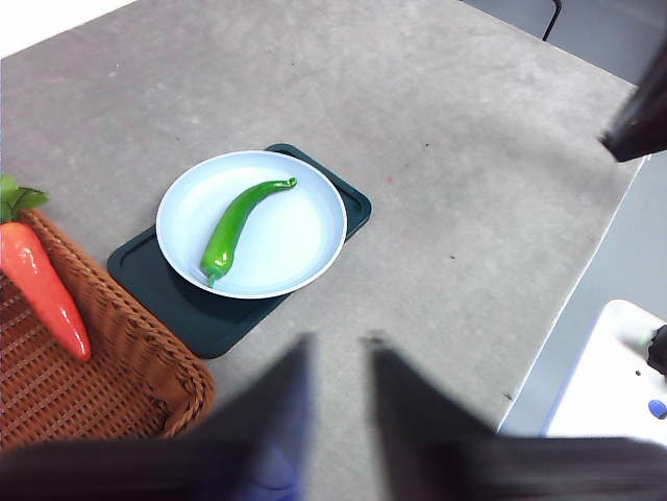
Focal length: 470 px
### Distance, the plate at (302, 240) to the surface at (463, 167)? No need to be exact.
25 cm or so.

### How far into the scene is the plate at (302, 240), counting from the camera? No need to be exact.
Close to 53 cm.

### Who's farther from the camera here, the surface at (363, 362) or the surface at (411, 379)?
The surface at (363, 362) is the more distant one.

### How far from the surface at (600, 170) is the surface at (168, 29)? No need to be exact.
67 cm

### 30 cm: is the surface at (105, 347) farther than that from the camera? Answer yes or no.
yes

